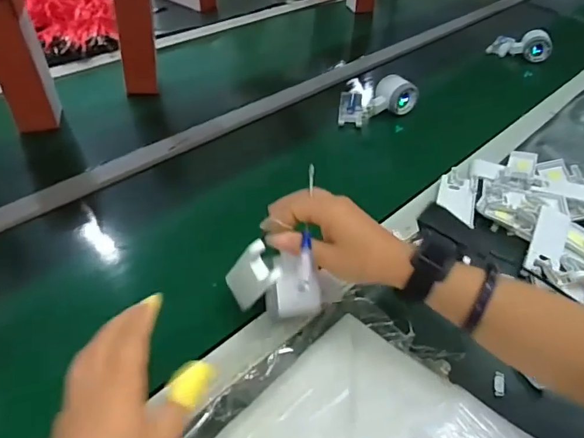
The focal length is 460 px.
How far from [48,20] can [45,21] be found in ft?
0.044

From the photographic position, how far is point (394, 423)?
41.5 centimetres

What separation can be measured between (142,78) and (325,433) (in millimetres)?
644

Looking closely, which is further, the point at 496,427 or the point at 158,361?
the point at 158,361

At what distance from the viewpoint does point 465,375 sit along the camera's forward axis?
46.5 cm

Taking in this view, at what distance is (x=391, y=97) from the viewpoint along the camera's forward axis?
29.56 inches

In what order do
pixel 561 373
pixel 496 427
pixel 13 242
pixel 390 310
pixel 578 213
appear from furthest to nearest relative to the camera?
pixel 13 242
pixel 578 213
pixel 390 310
pixel 496 427
pixel 561 373

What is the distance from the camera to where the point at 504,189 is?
0.604 meters

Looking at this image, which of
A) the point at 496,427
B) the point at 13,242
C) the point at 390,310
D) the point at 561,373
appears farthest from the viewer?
the point at 13,242

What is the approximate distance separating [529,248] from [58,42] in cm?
91.4

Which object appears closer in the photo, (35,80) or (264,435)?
(264,435)

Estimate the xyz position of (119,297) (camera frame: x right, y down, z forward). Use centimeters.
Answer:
(-28.3, 12.5, 82.4)

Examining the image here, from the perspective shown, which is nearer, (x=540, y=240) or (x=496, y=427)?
(x=496, y=427)

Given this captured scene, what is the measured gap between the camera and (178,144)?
2.381ft

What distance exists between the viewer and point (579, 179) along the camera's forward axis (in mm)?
628

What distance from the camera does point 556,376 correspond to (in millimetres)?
361

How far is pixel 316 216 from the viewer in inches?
16.31

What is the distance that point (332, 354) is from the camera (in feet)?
1.519

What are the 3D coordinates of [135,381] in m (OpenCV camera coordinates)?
(-0.099, 0.102, 0.325)

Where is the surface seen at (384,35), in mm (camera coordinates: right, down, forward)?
(313, -613, 1463)

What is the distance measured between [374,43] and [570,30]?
0.586 m

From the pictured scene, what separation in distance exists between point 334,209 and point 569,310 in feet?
0.663

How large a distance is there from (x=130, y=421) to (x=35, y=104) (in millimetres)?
568
